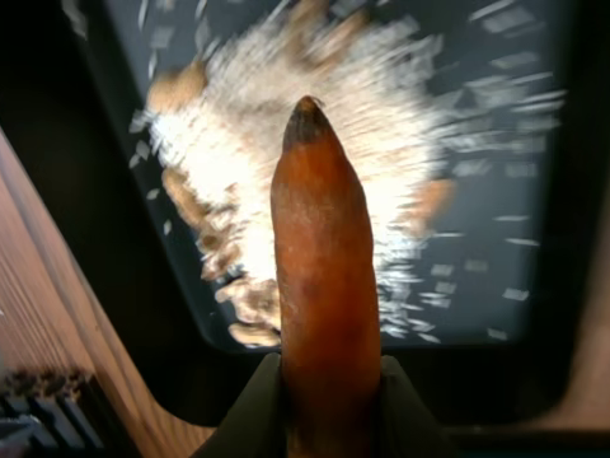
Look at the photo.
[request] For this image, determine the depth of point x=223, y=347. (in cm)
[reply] That's 22.8cm.
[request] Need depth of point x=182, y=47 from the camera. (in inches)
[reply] I'd estimate 5.8in.
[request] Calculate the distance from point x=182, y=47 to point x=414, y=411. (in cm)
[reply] It's about 13.9cm.
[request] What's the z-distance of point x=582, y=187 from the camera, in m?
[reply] About 0.141m.
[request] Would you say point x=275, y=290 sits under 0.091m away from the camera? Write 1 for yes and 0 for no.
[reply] 0
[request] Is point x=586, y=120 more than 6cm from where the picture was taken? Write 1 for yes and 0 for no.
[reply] 1
